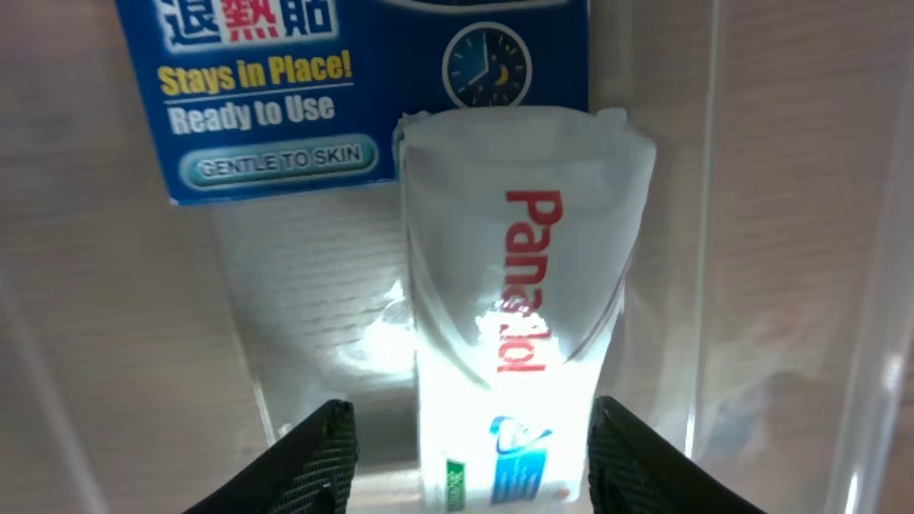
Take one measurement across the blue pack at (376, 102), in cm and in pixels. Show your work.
Physical size ≈ 10.1 cm
Edges: (144, 102), (587, 102)
Apparent size = 587 − 144 = 443 px
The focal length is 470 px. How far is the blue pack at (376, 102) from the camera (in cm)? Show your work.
Depth = focal length × physical size ÷ apparent size = 470 × 10.1 ÷ 443 = 10.7 cm
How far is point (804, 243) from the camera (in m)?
0.157
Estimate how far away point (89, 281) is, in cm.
14.6
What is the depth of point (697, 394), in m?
0.172
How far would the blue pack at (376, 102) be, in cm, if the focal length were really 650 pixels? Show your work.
Depth = focal length × physical size ÷ apparent size = 650 × 10.1 ÷ 443 = 14.8 cm
